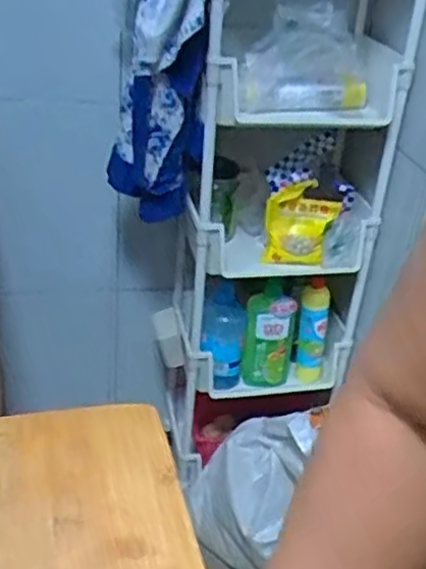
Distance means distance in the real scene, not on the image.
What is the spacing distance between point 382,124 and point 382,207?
14.8 centimetres

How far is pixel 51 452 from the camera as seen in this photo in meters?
0.530

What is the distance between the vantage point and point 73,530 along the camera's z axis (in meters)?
0.467

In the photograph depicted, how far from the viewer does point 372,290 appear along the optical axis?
132.3cm

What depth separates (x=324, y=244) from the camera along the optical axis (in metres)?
1.247

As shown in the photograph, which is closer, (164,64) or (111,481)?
(111,481)

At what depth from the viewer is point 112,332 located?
1.543 m

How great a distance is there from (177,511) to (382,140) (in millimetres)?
854

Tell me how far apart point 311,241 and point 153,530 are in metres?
0.848

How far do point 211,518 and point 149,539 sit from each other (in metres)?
0.952

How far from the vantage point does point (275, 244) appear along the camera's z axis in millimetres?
1259

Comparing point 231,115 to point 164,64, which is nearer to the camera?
point 164,64

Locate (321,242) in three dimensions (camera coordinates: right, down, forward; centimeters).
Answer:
(19.8, -7.7, 125.8)

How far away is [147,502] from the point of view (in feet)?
1.628

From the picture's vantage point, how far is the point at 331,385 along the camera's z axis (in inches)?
55.12

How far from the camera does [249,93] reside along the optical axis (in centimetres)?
112.4

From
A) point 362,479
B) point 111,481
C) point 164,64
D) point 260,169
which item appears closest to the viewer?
point 362,479

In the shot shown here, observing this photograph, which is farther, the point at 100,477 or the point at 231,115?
the point at 231,115

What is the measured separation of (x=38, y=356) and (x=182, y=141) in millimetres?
651

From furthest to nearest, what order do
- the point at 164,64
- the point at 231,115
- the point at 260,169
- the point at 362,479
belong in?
1. the point at 260,169
2. the point at 231,115
3. the point at 164,64
4. the point at 362,479

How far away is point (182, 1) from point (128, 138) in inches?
8.99

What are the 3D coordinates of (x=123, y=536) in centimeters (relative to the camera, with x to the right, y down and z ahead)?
(-6.0, 17.1, 46.9)

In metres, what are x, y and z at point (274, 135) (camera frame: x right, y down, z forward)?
(0.107, -0.257, 1.196)
